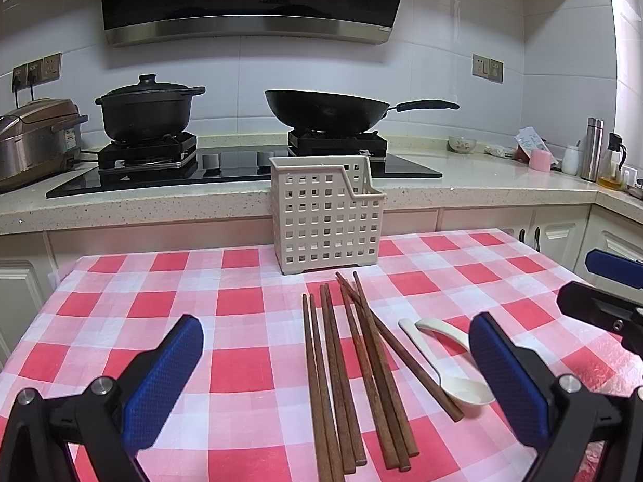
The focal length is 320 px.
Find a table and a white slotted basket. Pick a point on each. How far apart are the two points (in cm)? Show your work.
Table: pixel (254, 368), depth ≈ 26.3 cm
White slotted basket: pixel (324, 218), depth ≈ 41.9 cm
Offset across the image ≈ 15.1 cm
Depth offset = 41.9 - 26.3 = 15.6 cm
Total distance = sqrt(offset across the image^2 + depth offset^2) = sqrt(15.1^2 + 15.6^2) = 21.7 cm
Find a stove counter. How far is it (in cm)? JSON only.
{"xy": [468, 192], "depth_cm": 56.5}
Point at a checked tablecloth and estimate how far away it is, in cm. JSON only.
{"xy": [129, 301], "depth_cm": 33.6}
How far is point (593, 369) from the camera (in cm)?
23.4
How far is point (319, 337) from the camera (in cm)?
31.0
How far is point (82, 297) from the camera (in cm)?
32.4
